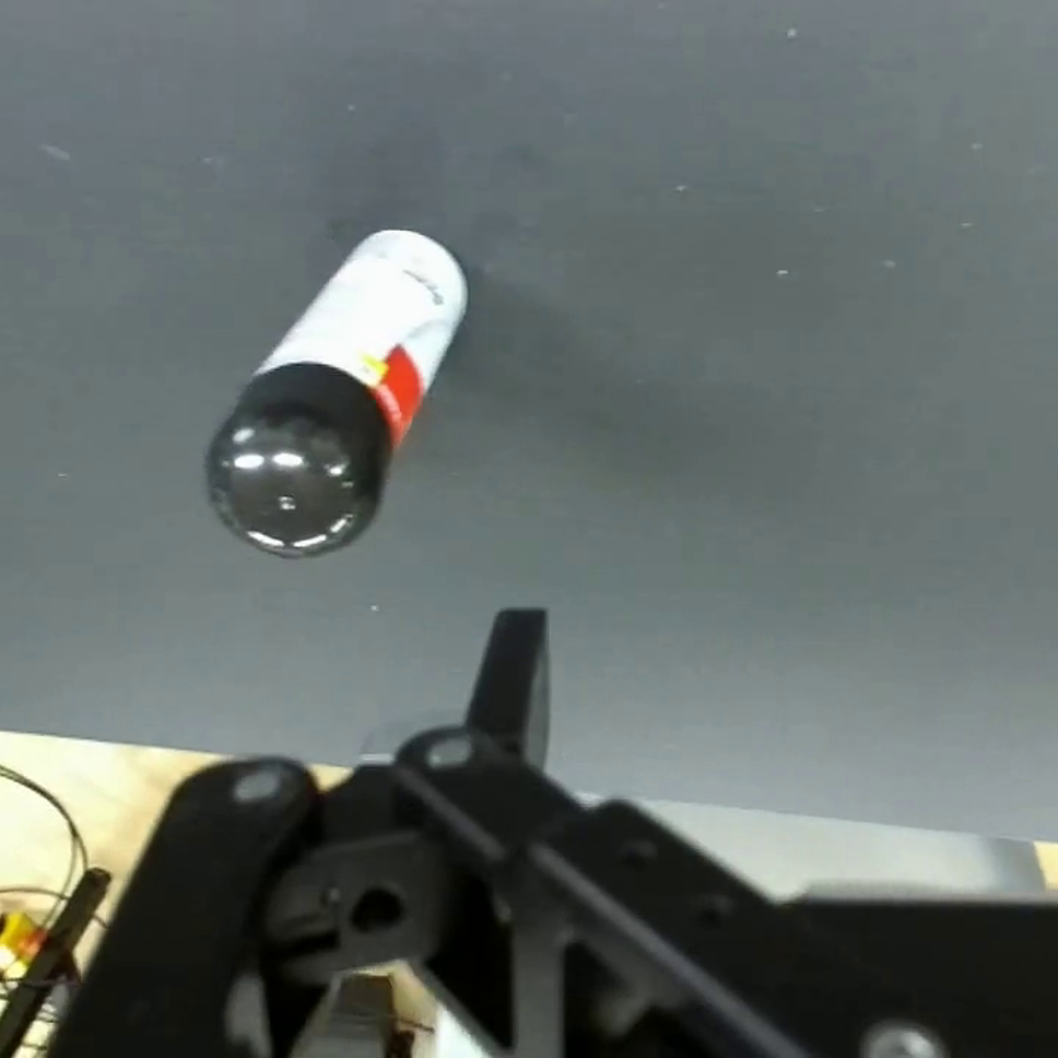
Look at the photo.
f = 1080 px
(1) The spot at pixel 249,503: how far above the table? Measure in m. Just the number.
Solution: 0.189
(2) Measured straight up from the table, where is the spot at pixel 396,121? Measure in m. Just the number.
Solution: 0.000
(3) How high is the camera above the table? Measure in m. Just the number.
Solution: 0.452
